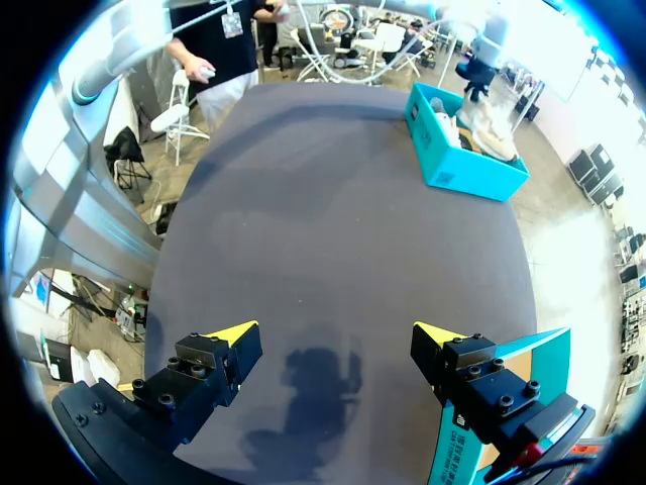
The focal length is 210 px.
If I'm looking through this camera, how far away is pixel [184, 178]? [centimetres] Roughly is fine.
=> Around 141 cm
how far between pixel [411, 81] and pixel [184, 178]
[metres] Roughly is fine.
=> Around 3.48 m
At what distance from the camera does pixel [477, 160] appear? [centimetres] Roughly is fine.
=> Around 38 cm
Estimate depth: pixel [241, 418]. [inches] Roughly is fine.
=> Around 10 in
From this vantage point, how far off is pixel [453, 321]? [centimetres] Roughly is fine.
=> Around 36 cm
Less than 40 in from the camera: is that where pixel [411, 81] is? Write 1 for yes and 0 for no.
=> 0
